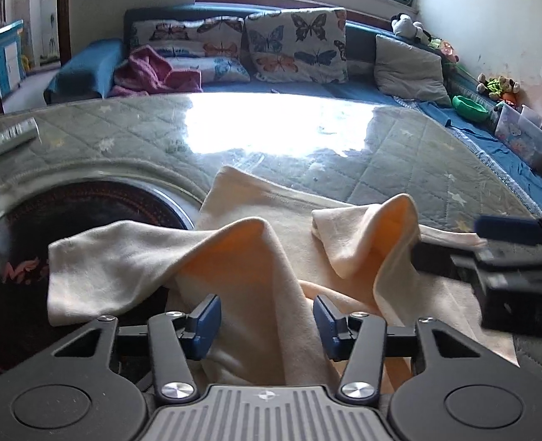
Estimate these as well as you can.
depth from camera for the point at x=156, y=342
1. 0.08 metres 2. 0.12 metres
1. 0.08 metres

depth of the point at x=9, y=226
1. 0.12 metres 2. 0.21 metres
2. 0.21 metres

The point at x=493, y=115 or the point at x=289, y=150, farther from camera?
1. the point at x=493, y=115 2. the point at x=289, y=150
1. the point at x=493, y=115

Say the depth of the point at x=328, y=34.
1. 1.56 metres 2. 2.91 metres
1. 1.56 metres

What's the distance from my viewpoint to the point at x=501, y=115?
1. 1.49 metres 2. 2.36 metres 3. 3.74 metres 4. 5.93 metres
1. 1.49 metres

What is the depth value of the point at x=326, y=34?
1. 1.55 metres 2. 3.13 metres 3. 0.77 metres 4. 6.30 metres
1. 1.55 metres

